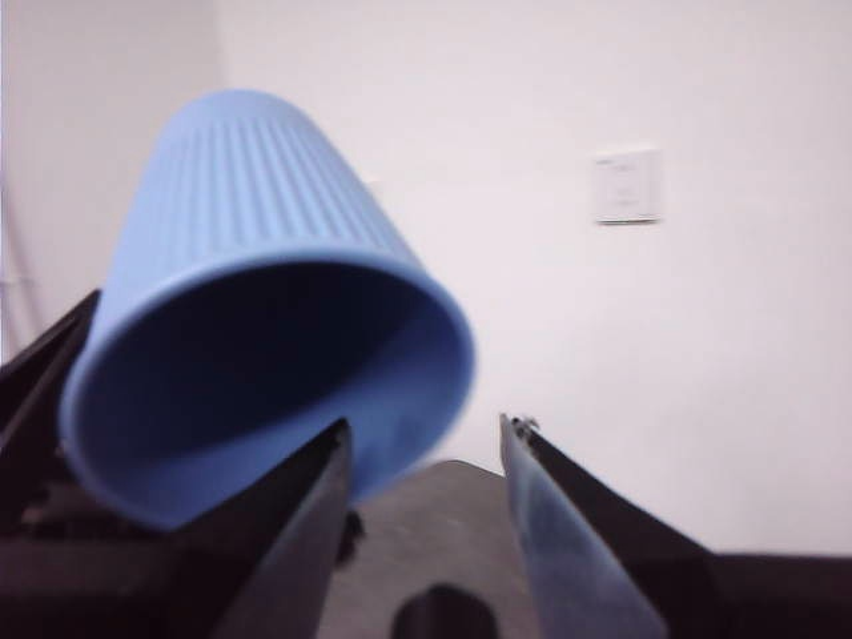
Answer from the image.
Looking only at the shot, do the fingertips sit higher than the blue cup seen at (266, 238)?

No

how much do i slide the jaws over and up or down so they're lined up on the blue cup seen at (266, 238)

Left: 3 centimetres, then up: 5 centimetres

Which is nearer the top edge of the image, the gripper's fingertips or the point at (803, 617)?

The gripper's fingertips

